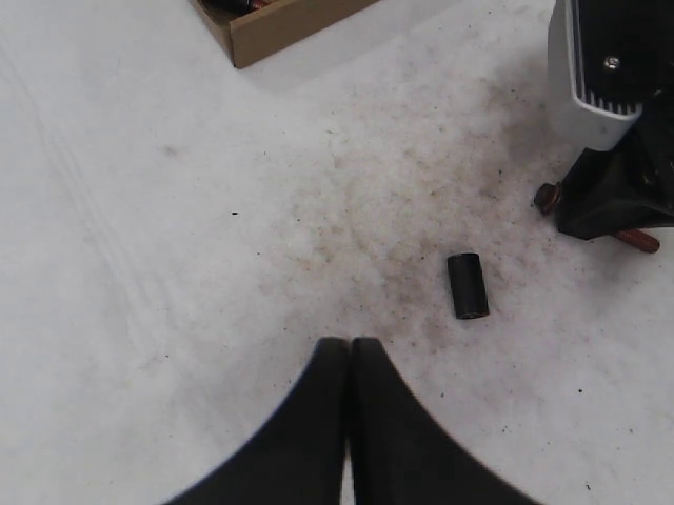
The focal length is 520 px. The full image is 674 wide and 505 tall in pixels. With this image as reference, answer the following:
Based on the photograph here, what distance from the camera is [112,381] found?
0.868ft

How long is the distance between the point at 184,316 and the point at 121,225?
6.3cm

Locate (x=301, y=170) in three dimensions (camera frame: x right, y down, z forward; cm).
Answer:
(-2.2, -3.5, 30.8)

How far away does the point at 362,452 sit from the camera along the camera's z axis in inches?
3.33

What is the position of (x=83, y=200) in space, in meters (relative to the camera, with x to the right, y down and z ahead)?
(-0.142, -0.016, 0.293)

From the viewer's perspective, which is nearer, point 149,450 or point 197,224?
point 149,450

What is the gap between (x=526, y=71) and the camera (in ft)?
1.12

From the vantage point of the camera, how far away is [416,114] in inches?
12.80

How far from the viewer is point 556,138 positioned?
32.7 centimetres

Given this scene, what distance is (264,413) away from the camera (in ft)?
0.87

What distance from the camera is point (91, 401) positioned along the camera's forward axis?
10.28 inches

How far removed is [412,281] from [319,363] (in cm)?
19.8

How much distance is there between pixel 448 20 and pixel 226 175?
18.0cm

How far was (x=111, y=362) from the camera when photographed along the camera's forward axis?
267mm

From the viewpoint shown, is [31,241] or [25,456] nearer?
[25,456]

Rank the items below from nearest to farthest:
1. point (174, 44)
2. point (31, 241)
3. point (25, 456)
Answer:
1. point (25, 456)
2. point (31, 241)
3. point (174, 44)

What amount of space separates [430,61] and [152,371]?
0.25 meters

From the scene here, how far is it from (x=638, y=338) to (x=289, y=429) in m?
0.28

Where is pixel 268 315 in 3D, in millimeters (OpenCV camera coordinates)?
(-38, 46, 281)

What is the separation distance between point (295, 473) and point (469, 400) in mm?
229

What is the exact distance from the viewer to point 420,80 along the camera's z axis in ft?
1.09

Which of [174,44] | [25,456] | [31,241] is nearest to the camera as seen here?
[25,456]

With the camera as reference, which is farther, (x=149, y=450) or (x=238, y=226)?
(x=238, y=226)
